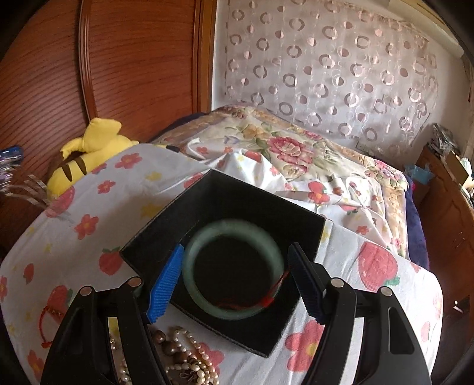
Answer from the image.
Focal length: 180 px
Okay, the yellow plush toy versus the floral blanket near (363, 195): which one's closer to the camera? The yellow plush toy is closest.
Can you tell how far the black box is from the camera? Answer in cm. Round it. 19 cm from the camera.
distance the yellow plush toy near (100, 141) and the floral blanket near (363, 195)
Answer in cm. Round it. ~108 cm
